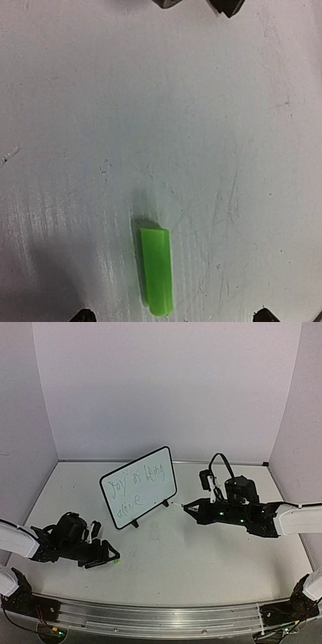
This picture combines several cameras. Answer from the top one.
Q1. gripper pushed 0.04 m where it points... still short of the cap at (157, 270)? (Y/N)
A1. N

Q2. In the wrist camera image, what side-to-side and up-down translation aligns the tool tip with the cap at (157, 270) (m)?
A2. 0.009 m left; 0.008 m up

